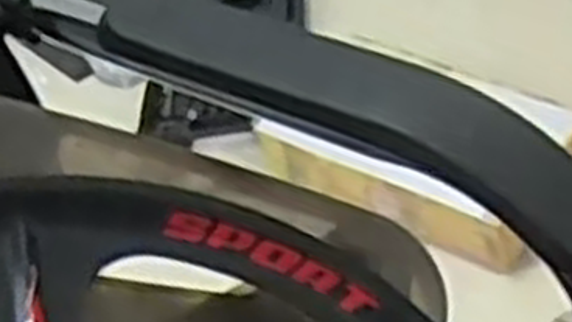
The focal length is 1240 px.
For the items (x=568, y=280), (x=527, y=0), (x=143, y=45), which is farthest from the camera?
(x=527, y=0)

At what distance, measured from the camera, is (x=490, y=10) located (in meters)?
1.661

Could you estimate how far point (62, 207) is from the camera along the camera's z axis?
1.798 feet

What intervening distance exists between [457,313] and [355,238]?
2.001 ft

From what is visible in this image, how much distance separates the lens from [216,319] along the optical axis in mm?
605

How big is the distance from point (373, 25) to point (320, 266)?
3.700 feet

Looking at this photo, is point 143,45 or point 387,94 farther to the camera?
point 143,45

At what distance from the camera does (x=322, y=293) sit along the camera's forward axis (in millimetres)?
562

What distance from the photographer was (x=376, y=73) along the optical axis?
56.0 centimetres

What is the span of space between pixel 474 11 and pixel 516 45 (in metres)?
0.074

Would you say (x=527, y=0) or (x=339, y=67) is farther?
(x=527, y=0)

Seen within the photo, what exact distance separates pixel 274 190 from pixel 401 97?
119 mm

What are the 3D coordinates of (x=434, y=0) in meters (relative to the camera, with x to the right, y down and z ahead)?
(0.199, -0.215, 1.658)

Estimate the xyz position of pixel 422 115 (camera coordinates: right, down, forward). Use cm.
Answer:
(5.9, -1.9, 53.4)

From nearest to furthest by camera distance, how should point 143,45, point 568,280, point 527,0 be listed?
point 568,280 < point 143,45 < point 527,0

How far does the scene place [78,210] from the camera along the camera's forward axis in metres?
0.550

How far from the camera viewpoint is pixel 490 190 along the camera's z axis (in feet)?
1.706

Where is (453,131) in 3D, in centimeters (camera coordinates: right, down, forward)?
(7.1, -1.3, 52.6)

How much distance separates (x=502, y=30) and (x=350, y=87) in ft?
3.719

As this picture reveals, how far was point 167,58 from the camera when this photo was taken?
0.604 metres

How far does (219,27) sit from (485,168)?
15.8cm

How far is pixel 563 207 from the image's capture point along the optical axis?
523mm

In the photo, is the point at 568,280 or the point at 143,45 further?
the point at 143,45
